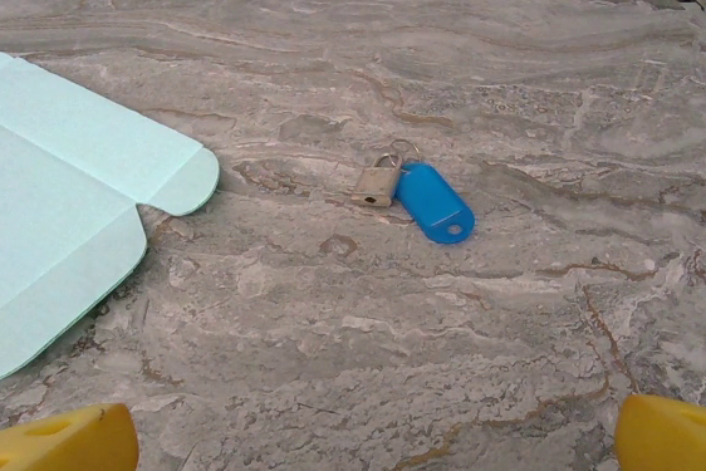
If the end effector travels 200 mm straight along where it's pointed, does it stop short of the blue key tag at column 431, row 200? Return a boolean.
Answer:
false
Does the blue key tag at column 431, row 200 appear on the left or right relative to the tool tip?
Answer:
right
